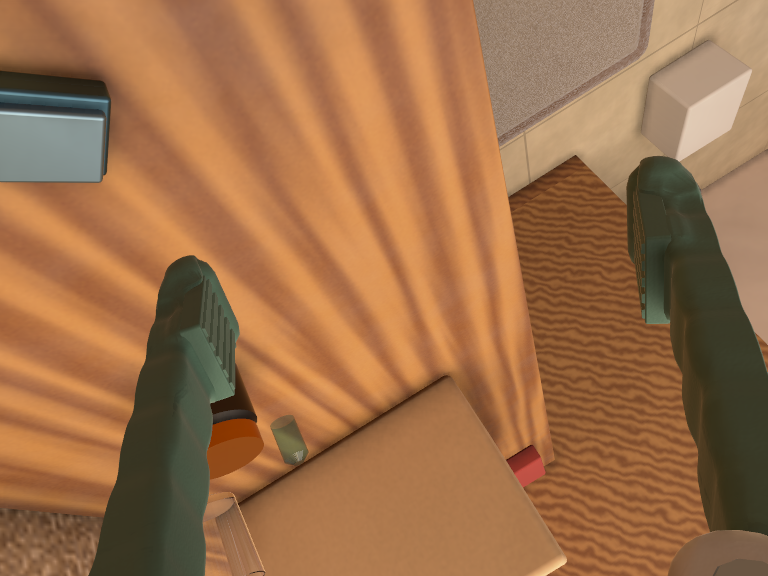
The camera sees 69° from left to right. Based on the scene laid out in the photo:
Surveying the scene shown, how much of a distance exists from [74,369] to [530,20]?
1.14m

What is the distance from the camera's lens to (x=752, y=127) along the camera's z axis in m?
2.35

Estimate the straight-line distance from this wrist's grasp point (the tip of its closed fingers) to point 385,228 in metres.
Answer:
0.21

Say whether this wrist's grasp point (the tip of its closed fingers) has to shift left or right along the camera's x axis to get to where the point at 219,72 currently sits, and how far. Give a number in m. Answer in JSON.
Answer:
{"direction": "left", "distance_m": 0.081}

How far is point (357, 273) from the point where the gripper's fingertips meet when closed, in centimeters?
23.2

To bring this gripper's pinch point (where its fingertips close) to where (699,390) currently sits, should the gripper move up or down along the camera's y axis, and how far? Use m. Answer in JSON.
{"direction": "down", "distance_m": 0.028}

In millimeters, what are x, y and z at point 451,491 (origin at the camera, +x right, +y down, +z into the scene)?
(70, 211, 581)

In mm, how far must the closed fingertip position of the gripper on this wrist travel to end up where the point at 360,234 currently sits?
200

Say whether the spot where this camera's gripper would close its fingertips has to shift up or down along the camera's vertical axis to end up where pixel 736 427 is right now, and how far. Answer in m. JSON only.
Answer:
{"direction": "down", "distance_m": 0.031}

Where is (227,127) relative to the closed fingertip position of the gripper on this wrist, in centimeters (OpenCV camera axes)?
(-8.4, -6.5, 8.8)

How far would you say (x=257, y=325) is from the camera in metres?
0.40

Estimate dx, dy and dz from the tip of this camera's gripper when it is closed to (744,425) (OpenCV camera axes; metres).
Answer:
(0.043, 0.031, -0.094)

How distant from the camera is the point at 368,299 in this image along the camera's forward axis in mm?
440

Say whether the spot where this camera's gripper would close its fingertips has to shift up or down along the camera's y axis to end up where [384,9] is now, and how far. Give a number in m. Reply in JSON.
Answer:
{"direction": "up", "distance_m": 0.116}

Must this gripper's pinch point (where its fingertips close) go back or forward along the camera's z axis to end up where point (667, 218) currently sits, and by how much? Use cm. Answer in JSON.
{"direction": "back", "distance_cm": 4.3}

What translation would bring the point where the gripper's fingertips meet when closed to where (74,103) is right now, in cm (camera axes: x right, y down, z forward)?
(-12.6, -5.8, 3.4)

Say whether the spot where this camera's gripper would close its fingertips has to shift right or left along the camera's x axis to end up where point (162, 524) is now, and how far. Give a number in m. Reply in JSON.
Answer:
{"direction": "left", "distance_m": 0.048}

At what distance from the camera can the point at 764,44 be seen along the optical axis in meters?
1.91

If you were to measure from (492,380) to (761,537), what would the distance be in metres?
0.69

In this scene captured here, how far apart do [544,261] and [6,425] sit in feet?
5.22
